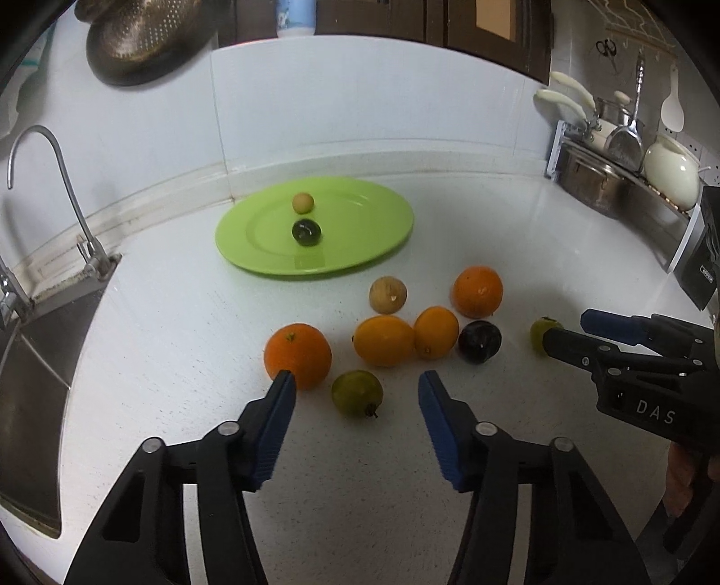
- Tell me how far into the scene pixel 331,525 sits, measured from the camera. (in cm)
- Around 10.7 centimetres.
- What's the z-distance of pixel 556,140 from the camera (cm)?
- Around 44.2 centimetres.
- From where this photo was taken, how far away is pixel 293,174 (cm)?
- Around 38.9 centimetres.
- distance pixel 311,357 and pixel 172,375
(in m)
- Around 0.115 metres.
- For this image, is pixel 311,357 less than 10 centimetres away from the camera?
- No.
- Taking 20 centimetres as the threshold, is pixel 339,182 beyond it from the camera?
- Yes.
